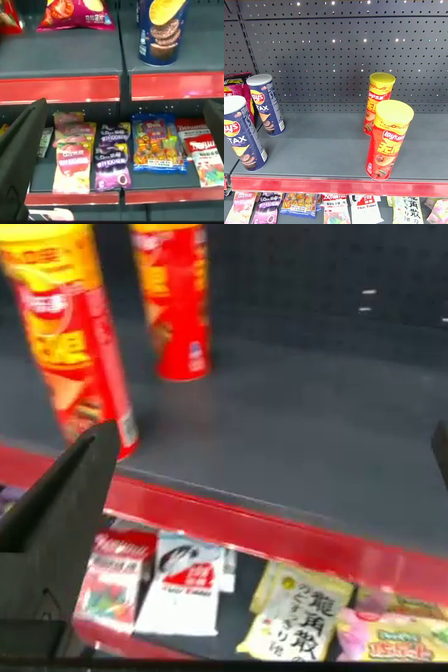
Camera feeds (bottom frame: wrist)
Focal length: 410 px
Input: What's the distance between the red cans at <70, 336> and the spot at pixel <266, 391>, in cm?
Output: 24.4 cm
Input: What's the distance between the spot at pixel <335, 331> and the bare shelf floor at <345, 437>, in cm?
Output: 18.4 cm
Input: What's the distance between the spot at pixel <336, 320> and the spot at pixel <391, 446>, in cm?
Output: 20.5 cm
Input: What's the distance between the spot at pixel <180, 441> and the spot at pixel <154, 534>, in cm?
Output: 41.3 cm
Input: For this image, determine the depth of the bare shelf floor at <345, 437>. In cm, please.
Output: 41.7 cm
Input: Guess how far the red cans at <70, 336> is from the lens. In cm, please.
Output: 29.6 cm
